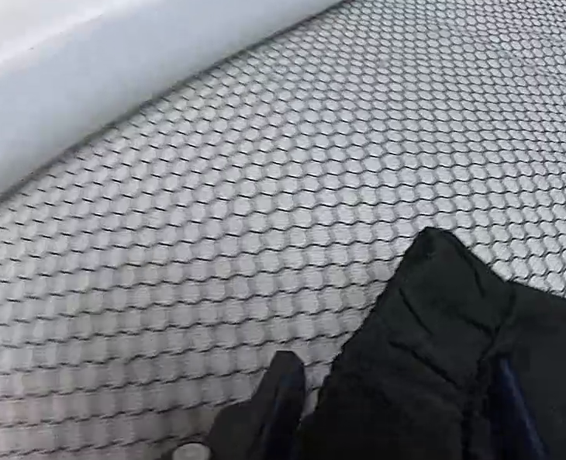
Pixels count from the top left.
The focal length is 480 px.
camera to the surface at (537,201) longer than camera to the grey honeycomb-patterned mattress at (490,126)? no
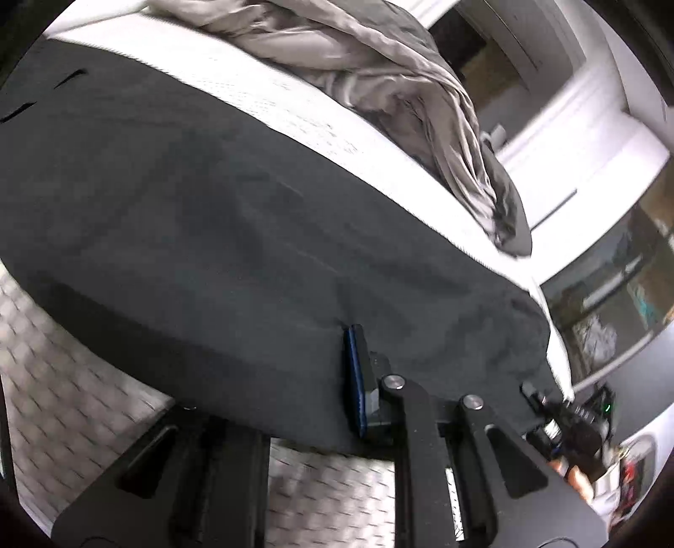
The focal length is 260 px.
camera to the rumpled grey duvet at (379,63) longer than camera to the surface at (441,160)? no
